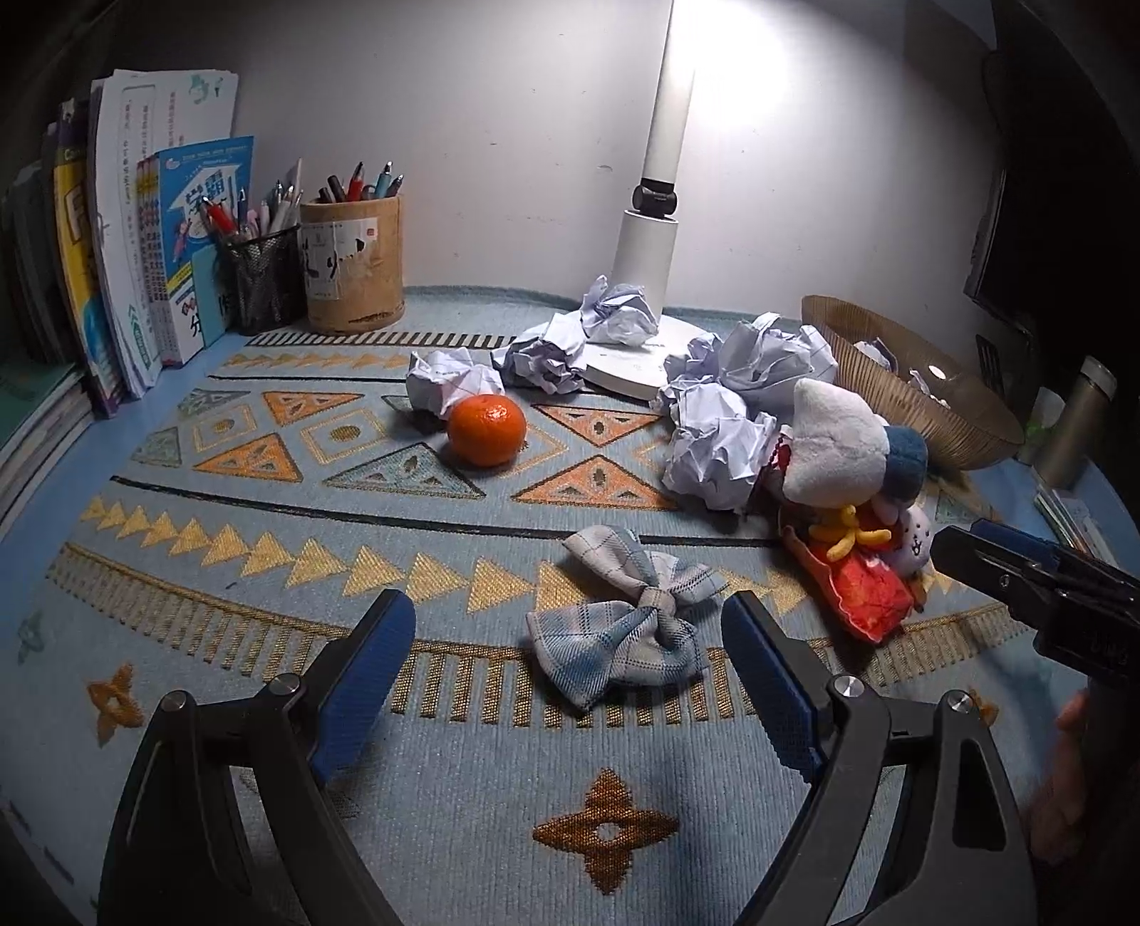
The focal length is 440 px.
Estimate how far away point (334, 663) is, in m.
0.075
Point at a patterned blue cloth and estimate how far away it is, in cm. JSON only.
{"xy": [588, 647], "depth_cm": 13.9}
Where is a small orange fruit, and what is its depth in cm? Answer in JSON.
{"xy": [489, 426], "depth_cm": 21.1}
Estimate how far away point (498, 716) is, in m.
0.130
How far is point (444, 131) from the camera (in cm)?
30.2
